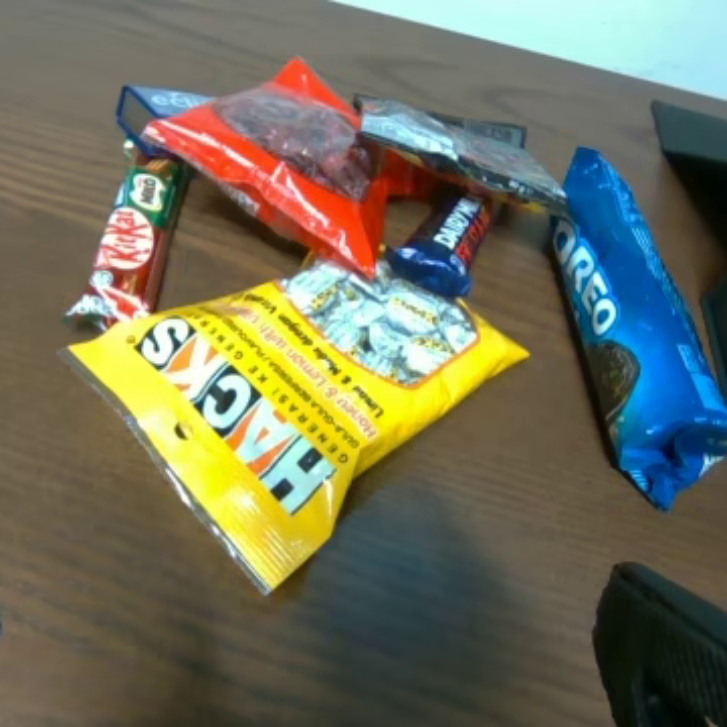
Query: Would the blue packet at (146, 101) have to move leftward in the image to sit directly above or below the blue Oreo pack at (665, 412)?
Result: No
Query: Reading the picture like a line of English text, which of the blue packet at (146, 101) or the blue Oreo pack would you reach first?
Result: The blue packet
